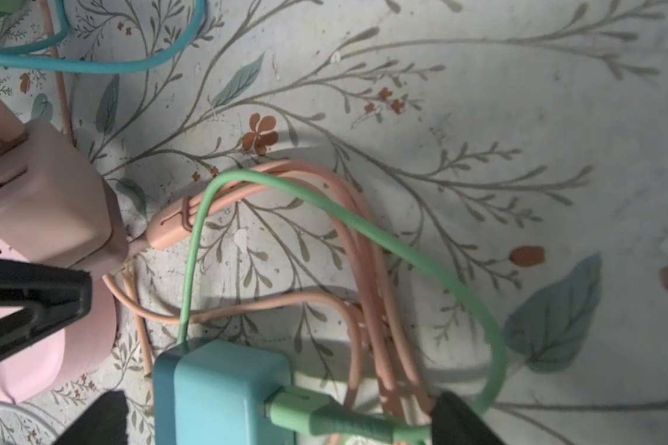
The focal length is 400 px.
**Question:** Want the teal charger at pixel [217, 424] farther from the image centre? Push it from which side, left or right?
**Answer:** right

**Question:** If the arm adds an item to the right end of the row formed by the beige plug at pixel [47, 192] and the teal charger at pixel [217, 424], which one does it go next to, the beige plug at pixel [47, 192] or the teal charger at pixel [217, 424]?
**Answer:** the teal charger

